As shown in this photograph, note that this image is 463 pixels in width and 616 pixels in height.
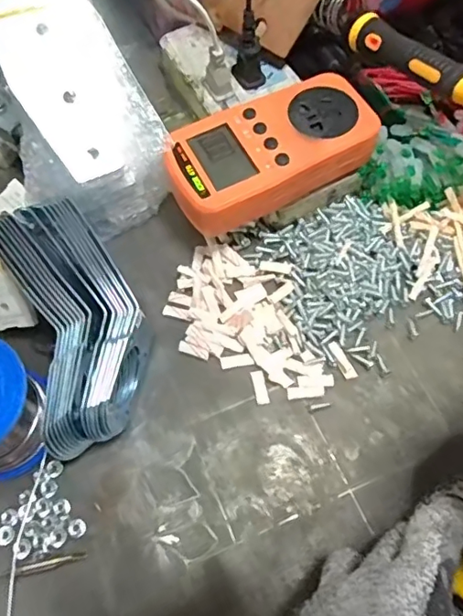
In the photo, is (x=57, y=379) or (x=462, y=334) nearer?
(x=57, y=379)

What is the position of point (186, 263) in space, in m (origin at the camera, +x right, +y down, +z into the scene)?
(-0.030, -0.030, 0.355)

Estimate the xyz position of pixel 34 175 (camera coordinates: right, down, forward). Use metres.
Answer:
(-0.122, -0.081, 0.319)

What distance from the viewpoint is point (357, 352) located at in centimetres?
33.1

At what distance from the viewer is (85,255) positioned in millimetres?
293

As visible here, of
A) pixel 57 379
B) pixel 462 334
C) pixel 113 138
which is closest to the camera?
pixel 57 379

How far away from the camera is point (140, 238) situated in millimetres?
366

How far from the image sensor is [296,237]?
35.9 cm

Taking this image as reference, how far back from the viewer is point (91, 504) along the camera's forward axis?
0.975 ft

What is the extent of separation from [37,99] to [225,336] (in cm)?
17.9

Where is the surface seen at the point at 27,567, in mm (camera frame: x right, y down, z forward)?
(-104, 132, 280)

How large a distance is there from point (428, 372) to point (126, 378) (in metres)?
0.179

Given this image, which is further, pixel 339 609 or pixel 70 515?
pixel 70 515

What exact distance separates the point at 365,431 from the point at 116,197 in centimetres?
20.8

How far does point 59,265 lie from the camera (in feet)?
0.952

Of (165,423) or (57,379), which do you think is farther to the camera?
(165,423)

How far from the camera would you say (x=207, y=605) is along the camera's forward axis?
27.9cm

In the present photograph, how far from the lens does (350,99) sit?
1.077ft

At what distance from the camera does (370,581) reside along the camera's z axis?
0.216 metres

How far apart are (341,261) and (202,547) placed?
18.7cm

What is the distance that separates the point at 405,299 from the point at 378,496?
4.69 inches

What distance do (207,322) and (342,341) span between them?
8.4cm

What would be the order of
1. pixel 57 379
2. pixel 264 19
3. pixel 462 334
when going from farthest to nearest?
pixel 264 19
pixel 462 334
pixel 57 379
